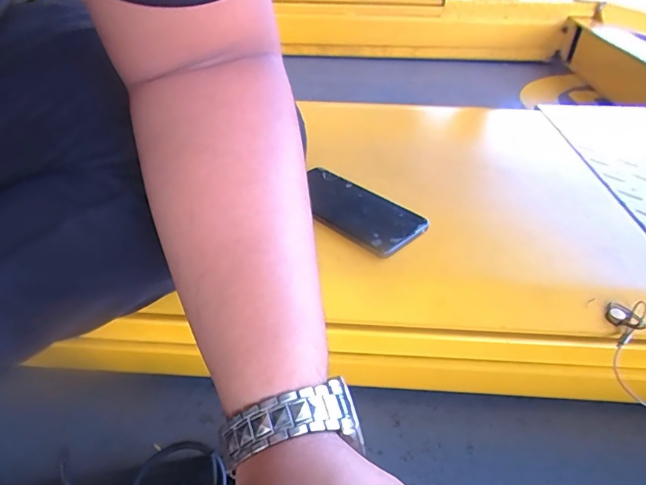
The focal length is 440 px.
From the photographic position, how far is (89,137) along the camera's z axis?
30.7 cm

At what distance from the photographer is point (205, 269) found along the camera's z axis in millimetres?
220

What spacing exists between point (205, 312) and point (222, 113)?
109mm

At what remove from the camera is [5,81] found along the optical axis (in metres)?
0.32

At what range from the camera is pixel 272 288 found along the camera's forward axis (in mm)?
212

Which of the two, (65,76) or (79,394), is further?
(79,394)

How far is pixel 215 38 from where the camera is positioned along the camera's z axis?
0.24m

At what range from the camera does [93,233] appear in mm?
296

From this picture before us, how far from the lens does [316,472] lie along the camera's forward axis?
6.53 inches

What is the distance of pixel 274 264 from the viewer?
219 millimetres

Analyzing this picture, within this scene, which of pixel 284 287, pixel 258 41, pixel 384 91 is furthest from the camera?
pixel 384 91

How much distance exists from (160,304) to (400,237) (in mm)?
227

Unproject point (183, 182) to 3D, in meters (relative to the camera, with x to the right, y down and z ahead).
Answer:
(-0.075, -0.032, 0.237)

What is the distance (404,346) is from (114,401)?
0.35 m

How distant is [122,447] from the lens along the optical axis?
1.518 feet

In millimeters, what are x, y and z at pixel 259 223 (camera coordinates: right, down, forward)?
(-32, -10, 226)

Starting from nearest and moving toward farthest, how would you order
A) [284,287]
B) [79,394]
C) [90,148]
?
[284,287]
[90,148]
[79,394]

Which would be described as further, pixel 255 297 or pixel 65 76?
pixel 65 76

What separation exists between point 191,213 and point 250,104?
7.2 centimetres

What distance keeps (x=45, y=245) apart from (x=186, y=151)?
135 mm

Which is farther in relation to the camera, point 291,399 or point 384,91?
point 384,91

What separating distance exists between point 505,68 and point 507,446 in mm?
1227

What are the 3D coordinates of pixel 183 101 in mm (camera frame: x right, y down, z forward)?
(-78, -79, 247)
